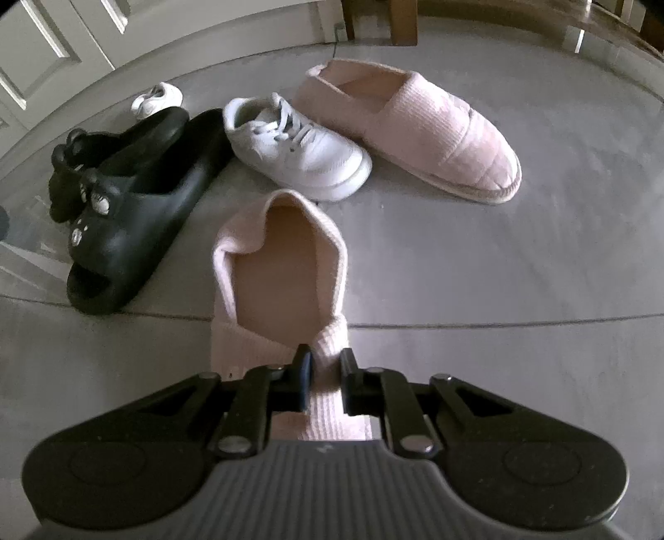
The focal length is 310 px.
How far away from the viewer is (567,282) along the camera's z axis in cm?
18.6

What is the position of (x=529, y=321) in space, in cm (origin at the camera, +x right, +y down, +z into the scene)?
(14.3, 2.9, 18.3)

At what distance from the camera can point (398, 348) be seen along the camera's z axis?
0.648ft

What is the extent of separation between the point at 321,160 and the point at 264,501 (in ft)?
0.768

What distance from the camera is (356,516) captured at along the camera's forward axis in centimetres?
3.8

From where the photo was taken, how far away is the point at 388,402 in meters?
0.075

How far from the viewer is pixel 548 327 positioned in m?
0.178

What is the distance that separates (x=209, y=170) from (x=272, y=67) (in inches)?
8.59

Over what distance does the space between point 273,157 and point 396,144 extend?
103 millimetres

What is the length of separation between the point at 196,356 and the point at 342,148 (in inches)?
7.94

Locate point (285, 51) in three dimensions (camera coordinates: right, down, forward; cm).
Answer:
(-6.2, -35.4, 38.5)

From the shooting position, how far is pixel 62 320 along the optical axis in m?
0.270

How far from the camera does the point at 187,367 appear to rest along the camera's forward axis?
0.728 feet

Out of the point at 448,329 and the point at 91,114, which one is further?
the point at 91,114

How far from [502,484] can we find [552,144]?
13.09 inches

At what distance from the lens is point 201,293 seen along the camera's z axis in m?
0.244

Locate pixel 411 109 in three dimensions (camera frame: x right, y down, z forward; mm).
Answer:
(66, -130, 205)

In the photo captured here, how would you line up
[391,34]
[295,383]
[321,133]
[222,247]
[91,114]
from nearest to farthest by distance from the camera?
[295,383]
[222,247]
[321,133]
[391,34]
[91,114]

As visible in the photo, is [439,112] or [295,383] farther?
[439,112]

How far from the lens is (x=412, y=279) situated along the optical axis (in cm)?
21.2

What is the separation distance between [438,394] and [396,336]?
0.400 feet

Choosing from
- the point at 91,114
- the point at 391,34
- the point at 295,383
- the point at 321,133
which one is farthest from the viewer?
the point at 91,114
